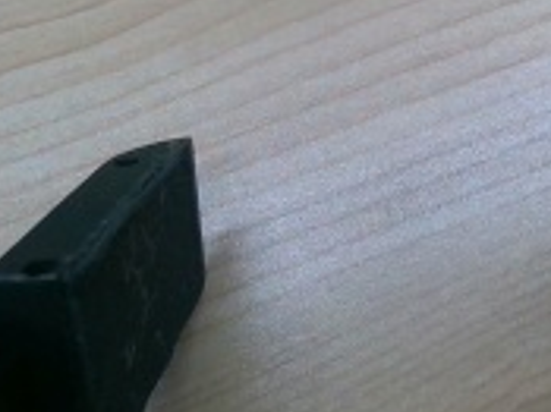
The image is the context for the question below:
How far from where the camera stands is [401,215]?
0.108m

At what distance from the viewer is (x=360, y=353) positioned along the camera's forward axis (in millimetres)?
100

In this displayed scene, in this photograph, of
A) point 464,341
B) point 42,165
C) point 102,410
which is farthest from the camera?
point 42,165

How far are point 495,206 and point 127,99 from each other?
66mm

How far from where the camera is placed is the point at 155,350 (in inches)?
3.08

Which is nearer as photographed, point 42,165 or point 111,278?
point 111,278

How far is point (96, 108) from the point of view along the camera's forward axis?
0.124m

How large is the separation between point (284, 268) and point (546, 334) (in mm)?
40

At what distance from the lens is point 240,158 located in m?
0.116

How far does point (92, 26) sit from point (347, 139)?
5.4 cm

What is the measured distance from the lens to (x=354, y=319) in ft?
0.336

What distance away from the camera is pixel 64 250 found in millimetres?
64

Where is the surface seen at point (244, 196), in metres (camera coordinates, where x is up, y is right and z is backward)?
(0.002, -0.005, -0.113)

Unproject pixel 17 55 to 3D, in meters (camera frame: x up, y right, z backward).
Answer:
(0.028, -0.046, -0.131)

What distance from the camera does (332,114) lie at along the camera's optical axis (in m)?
0.117

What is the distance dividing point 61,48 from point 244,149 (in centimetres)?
4.1

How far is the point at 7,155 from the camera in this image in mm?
122

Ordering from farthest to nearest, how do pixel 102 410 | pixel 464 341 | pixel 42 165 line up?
1. pixel 42 165
2. pixel 464 341
3. pixel 102 410

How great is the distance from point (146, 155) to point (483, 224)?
0.175 feet

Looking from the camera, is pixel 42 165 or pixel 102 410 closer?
pixel 102 410

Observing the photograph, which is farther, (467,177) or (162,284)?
(467,177)

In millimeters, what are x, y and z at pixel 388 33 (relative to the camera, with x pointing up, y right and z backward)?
(32, 21, -123)
